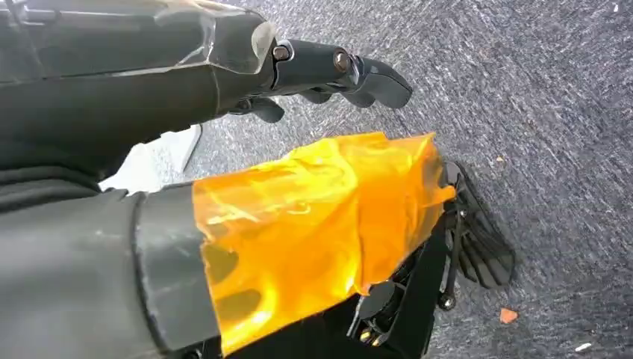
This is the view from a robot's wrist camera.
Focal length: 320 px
### depth from camera for the spot at [535, 51]
[A] 46.2 centimetres
[B] 12.6 centimetres
[C] 24.1 centimetres
[D] 88.3 centimetres
A

### depth from camera for the spot at [336, 15]
[A] 48.2 centimetres
[B] 102.8 centimetres
[C] 70.4 centimetres
[D] 33.0 centimetres
C

### depth from camera for the spot at [584, 78]
[A] 91.4 centimetres
[B] 42.8 centimetres
[C] 9.4 centimetres
[D] 20.0 centimetres
B

### depth from camera for the spot at [544, 265]
[A] 22.4 centimetres
[B] 102.5 centimetres
[C] 47.9 centimetres
C

